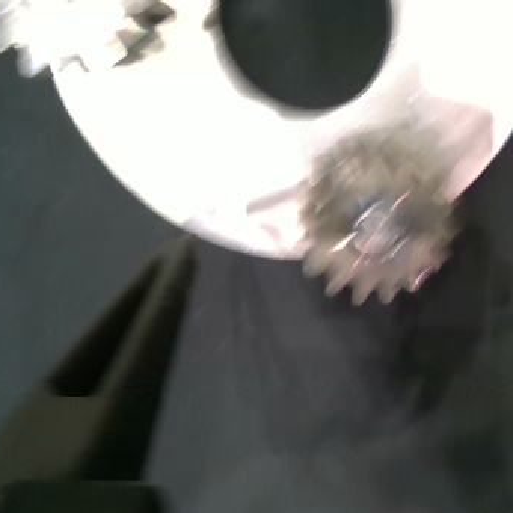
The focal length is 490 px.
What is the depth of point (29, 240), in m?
0.16
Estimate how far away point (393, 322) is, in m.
0.18
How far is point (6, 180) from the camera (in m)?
0.15
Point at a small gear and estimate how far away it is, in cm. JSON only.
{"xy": [376, 211], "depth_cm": 11.2}
